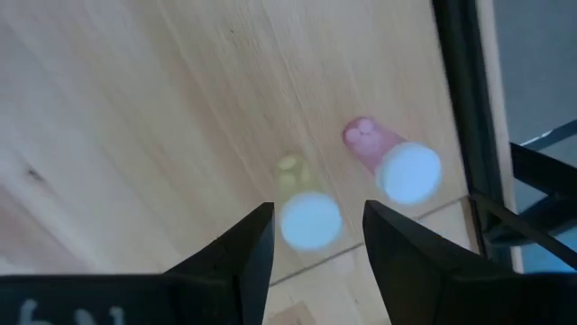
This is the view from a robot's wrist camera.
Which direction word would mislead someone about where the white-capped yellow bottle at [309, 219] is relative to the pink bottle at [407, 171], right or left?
right

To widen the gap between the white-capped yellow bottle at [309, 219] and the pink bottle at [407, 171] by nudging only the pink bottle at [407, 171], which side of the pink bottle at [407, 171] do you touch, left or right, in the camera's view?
left

